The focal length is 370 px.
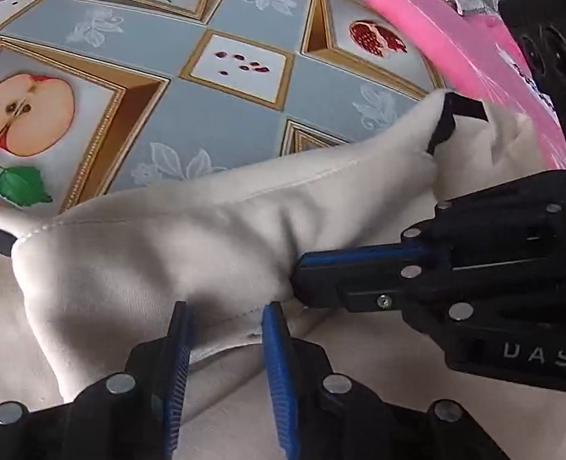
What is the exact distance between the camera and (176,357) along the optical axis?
0.279ft

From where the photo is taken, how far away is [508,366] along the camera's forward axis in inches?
3.10

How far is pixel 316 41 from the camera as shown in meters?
0.276

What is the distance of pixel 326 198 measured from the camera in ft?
0.487

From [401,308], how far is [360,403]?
50mm

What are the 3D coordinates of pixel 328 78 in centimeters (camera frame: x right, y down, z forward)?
(3.6, -11.0, 25.5)

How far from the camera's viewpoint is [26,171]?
14.2cm

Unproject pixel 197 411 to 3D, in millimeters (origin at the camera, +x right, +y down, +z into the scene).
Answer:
(-26, 59, 106)

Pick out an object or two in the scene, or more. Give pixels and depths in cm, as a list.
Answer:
- fruit-pattern table (112, 105): 18.1 cm

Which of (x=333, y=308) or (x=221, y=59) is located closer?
(x=333, y=308)

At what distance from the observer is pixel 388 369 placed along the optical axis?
14.5cm

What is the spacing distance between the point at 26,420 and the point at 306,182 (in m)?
0.126

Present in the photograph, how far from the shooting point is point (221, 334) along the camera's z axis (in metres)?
0.119

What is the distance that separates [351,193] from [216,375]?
8.9 cm

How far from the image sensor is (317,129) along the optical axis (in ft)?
0.734

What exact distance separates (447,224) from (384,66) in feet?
0.661

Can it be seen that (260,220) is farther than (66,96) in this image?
No

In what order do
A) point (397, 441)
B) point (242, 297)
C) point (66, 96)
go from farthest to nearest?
point (66, 96) > point (242, 297) > point (397, 441)
